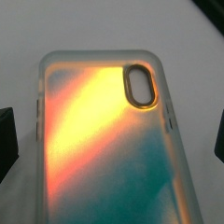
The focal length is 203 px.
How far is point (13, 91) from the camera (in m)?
0.120
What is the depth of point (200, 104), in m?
0.129
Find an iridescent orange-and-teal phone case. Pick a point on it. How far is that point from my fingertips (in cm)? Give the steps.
Where the fingertips would meet: pixel (112, 115), depth ≈ 11.2 cm
Iridescent orange-and-teal phone case: pixel (107, 154), depth ≈ 11.0 cm
Forward = object depth − fingertip depth = 11.0 − 11.2 = -0.2 cm
Right of the fingertips ≈ -0.3 cm
Down from the fingertips ≈ 2.1 cm
Distance = √(forward² + right² + down²) = √((-0.2)² + (-0.3)² + 2.1²) = 2.1 cm
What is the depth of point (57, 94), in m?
0.122
